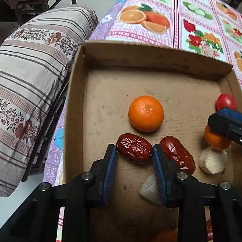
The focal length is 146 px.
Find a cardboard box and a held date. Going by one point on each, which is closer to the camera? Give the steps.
Cardboard box: pixel (153, 56), depth ≈ 15.5 cm
Held date: pixel (133, 148), depth ≈ 11.5 cm
Compare the depths: 11.5 < 15.5
Answer: held date
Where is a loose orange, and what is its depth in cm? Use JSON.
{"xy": [145, 113], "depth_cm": 12.8}
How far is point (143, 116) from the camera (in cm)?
12.8
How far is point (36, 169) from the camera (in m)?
0.436
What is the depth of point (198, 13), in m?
0.265
